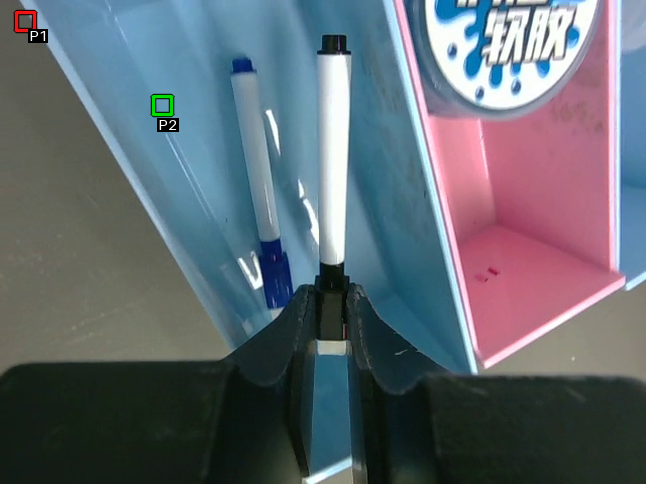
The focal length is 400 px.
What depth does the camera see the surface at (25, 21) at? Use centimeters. 12.7
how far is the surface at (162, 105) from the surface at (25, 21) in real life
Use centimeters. 4.6
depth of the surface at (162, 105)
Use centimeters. 14.6
